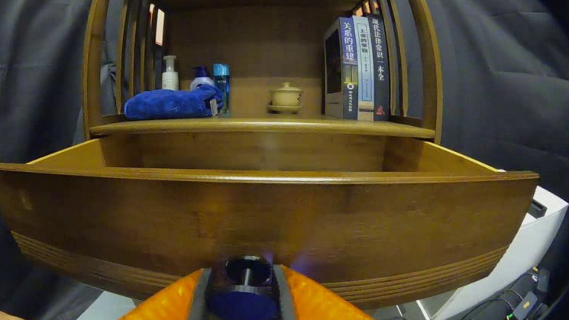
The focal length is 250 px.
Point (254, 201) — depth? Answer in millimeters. Roughly 137 millimeters.
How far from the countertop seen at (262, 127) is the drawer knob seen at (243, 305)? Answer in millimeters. Roughly 263 millimeters.
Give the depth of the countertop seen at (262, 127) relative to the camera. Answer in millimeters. Roughly 330 millimeters.
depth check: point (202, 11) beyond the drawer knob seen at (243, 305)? Yes.
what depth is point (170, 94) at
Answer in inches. Roughly 17.3 inches.
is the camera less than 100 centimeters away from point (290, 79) Yes.
